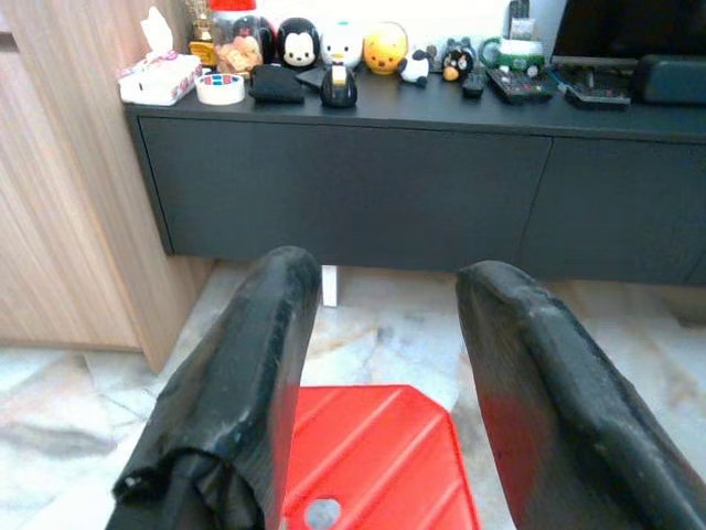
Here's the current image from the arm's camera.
The distance between the lens and the marble floor at 375,330 is 1.160 meters.
A string stretched from the spot at 62,327 to the marble floor at 375,330 would measure 0.717 meters.
From the spot at 671,362 to the spot at 237,330 it is 1.311 meters.
The distance from the camera to the spot at 671,362 is 1.076 meters.
From the viewpoint of this photo, the spot at 237,330 is 0.064 meters away.
The spot at 466,30 has a depth from the camera of 1.070 meters.
In camera coordinates, the spot at 162,322 has a depth of 1.024 meters.
